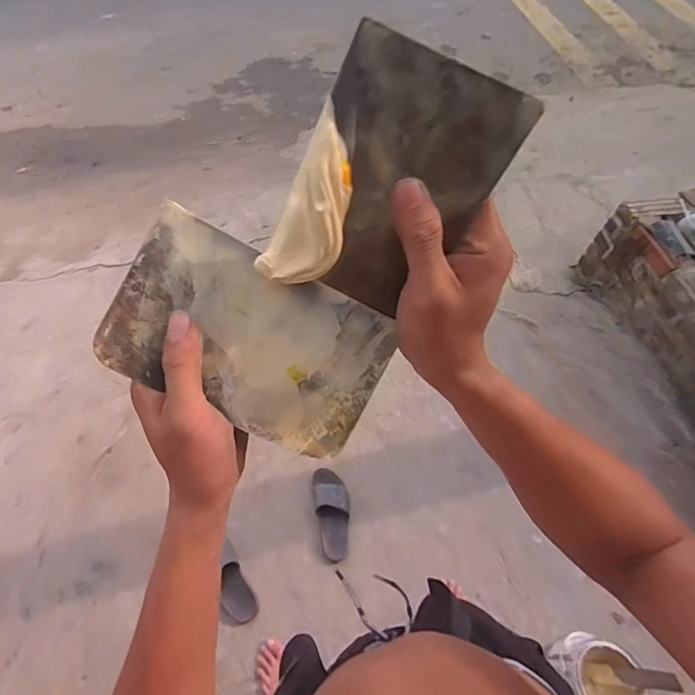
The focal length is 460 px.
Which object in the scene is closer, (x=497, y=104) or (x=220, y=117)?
(x=497, y=104)

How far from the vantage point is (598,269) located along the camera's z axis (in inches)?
74.16

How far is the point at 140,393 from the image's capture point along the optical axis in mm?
270

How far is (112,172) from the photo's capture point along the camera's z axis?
2.41m

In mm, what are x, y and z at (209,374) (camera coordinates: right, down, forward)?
(-88, 15, 284)

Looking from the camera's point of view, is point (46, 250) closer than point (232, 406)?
No

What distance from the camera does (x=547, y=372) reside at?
1761mm

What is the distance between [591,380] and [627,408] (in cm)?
12.7

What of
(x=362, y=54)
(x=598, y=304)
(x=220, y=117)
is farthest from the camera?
(x=220, y=117)

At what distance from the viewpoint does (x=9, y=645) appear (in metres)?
1.21

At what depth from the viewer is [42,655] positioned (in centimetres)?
121.1

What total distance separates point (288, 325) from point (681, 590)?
0.31 m

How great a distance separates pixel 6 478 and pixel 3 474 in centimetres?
2.7

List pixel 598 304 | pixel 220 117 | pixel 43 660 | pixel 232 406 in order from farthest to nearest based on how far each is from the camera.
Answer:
pixel 220 117 > pixel 598 304 > pixel 43 660 > pixel 232 406

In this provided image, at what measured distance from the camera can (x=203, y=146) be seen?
97.62 inches

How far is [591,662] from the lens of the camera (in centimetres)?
127.5

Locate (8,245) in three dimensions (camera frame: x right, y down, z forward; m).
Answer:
(-1.713, -0.519, 2.078)

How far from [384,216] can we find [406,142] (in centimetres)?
4.1

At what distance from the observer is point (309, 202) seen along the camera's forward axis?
0.23 metres

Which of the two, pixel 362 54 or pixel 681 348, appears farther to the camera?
pixel 681 348

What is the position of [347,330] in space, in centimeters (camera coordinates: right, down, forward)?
(-0.2, -1.3, 29.4)

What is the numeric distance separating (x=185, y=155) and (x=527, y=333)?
6.733ft

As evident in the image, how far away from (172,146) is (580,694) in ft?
9.16
